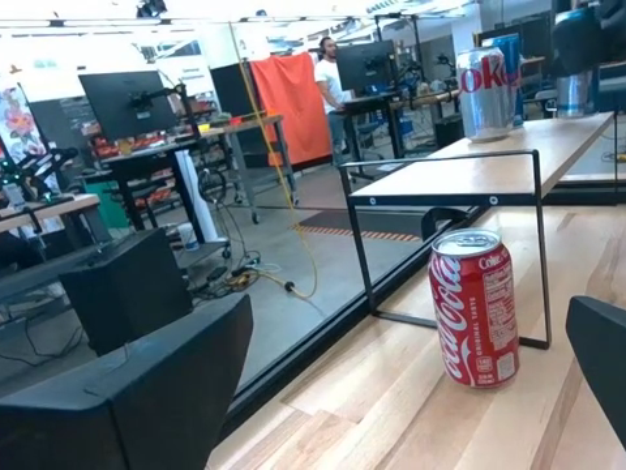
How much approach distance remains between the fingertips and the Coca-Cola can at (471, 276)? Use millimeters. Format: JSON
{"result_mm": 185}
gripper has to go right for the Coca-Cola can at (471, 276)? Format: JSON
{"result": true}
